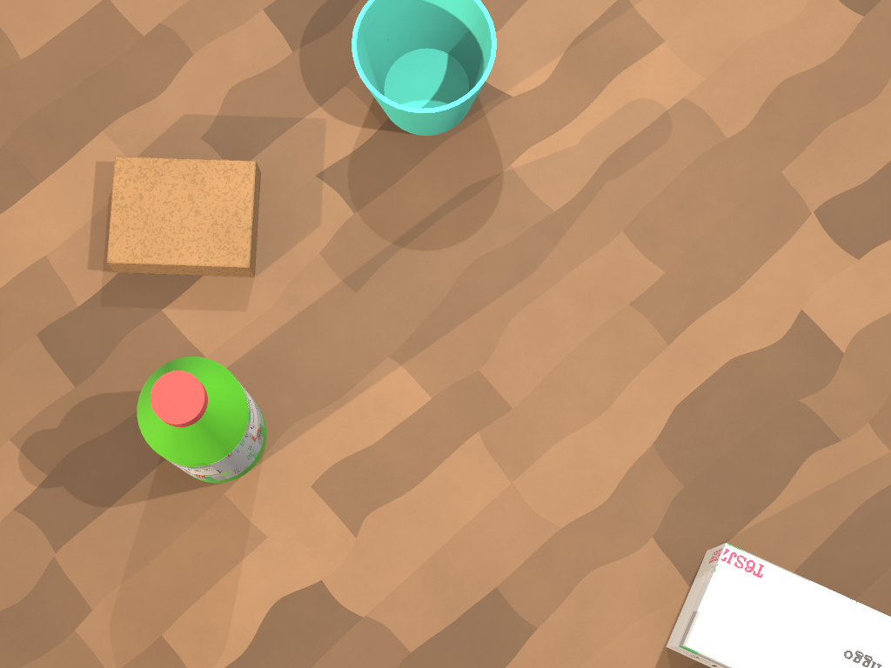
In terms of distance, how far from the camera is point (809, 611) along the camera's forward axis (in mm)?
989

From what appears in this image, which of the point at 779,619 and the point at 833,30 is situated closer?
the point at 779,619

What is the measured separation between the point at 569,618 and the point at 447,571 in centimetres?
8.2

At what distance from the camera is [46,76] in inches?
44.78

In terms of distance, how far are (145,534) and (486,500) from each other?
21.9 centimetres

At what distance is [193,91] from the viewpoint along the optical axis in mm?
1135

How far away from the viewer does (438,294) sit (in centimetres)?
110.8

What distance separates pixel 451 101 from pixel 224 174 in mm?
159

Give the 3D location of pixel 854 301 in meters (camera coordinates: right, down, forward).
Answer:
(0.267, -0.021, 1.105)

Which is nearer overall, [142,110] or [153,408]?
[153,408]

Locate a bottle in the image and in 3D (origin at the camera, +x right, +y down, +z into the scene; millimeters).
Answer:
(202,419), at (-137, 48, 951)

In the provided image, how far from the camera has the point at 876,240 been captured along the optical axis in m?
1.112

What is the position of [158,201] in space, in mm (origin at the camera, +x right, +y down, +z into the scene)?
(-185, -85, 1090)

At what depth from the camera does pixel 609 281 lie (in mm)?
1108

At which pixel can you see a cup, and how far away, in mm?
(424, 59), 1133 mm

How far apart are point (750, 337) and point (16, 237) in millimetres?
486

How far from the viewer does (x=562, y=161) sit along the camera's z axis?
1.124m

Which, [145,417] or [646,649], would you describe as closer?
[145,417]

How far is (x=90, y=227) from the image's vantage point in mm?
1118
